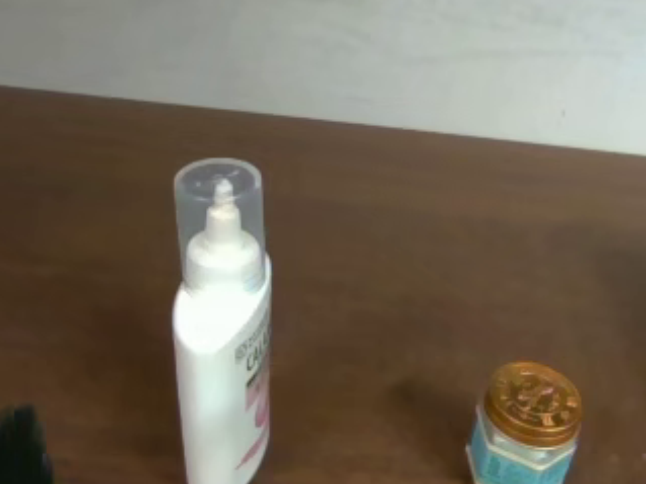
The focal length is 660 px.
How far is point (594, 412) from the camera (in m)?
0.336
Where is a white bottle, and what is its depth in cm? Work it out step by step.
Location: (223, 294)
Edge pixels: (175, 331), (268, 331)
Size in the image = 268 - 175 = 93 px
True size ≈ 3.4 cm
Distance from the camera = focal length * true size / size in the image = 660 * 3.4 / 93 = 24.1 cm
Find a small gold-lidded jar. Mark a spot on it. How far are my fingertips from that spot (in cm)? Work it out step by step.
Where the fingertips would meet: at (367, 436), depth ≈ 9.5 cm
Small gold-lidded jar: at (521, 448), depth ≈ 26.4 cm
Ahead = object depth - fingertip depth = 26.4 - 9.5 = 16.9 cm
Right of the fingertips ≈ 6.0 cm
Down from the fingertips ≈ 6.5 cm
Distance = sqrt(ahead^2 + right^2 + down^2) = sqrt(16.9^2 + 6.0^2 + 6.5^2) = 19.1 cm
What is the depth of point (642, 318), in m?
0.407
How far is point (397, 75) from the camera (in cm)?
61.2
